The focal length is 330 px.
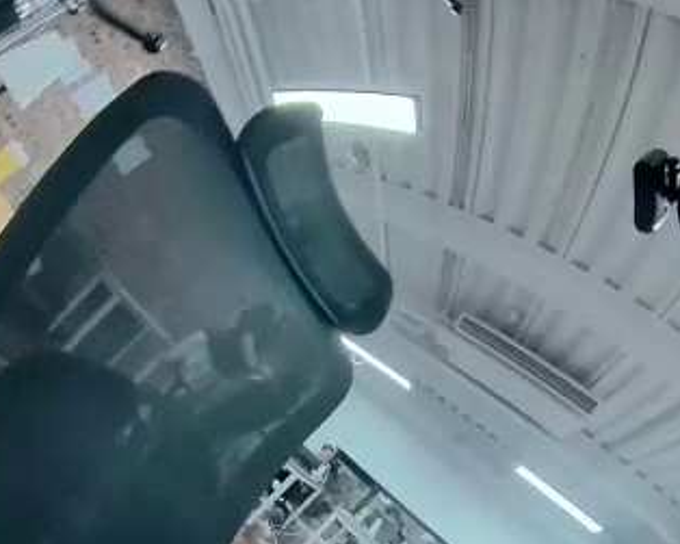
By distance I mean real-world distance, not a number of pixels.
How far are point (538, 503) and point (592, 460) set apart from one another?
40.35 inches

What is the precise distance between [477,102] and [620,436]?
9.293ft

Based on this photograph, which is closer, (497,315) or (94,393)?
(94,393)

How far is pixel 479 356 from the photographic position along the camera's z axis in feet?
8.376

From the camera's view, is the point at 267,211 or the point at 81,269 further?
the point at 267,211

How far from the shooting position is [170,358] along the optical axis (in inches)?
11.50

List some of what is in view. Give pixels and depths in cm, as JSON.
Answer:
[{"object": "backrest", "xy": [105, 399], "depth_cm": 23.8}]

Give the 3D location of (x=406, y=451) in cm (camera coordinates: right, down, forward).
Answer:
(82.8, 211.0, 345.8)

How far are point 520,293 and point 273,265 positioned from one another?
239.8 cm

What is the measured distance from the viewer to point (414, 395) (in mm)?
3784

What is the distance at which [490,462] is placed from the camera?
3107mm

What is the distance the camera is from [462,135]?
2.046 metres

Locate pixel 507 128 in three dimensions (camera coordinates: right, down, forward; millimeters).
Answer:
(931, -858, 1817)

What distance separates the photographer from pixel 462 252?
2311 mm

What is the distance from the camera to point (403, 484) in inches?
124.32

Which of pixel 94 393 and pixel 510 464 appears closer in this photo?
pixel 94 393

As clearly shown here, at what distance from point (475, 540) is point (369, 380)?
2.347m

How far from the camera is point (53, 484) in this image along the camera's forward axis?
18.7 centimetres
